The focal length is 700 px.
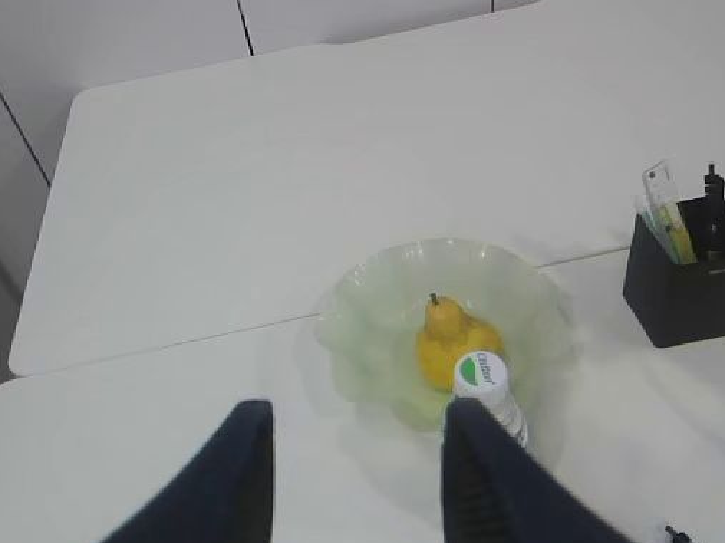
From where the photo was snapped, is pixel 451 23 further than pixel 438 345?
Yes

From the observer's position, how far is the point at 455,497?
0.356 feet

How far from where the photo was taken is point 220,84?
3.591ft

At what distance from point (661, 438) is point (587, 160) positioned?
0.38 meters

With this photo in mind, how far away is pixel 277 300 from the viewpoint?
2.419ft

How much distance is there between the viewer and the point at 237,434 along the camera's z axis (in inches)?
4.02

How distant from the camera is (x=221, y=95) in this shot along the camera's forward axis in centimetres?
106.8

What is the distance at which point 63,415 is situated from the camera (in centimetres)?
66.3

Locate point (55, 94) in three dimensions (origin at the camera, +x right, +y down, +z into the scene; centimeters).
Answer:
(-49.7, -28.7, 113.4)

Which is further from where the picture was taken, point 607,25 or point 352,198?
point 607,25

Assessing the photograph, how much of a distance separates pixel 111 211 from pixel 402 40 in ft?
1.74

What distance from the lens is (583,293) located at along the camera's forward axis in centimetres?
69.0

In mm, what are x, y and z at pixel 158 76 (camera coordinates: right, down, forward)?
(-331, -315, 1138)

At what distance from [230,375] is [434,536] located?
0.25 meters

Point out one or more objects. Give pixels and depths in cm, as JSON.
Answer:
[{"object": "white wall", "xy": [99, 2], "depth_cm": 104.6}]

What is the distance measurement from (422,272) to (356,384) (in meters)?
0.15

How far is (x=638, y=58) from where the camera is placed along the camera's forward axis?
98.7 centimetres

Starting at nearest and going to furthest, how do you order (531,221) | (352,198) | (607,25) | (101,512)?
(101,512)
(531,221)
(352,198)
(607,25)
